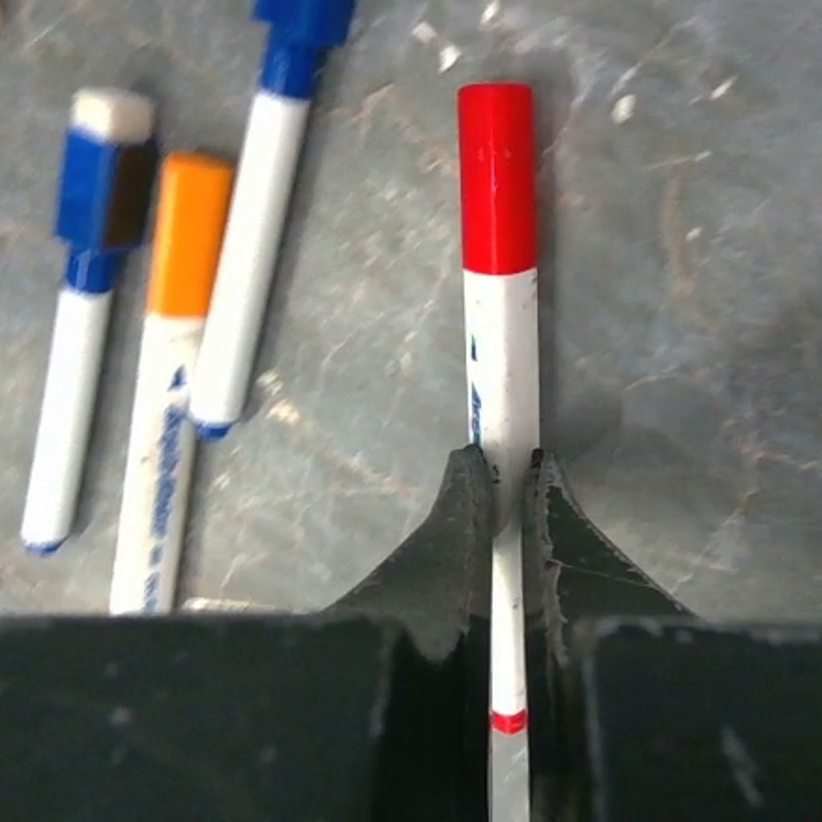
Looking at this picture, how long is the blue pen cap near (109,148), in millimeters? Around 41 mm long.
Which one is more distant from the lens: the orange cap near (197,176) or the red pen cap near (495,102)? That would be the orange cap.
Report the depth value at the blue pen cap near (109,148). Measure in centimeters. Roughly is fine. That's 15 cm.
